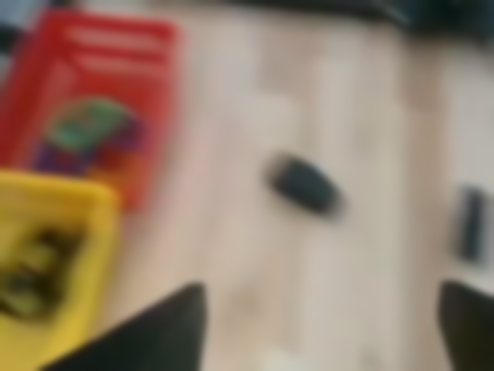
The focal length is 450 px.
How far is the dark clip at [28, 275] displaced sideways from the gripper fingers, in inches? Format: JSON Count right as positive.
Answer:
{"right_in": -7.1}
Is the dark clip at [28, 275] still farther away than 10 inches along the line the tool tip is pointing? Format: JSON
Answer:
{"value": false}
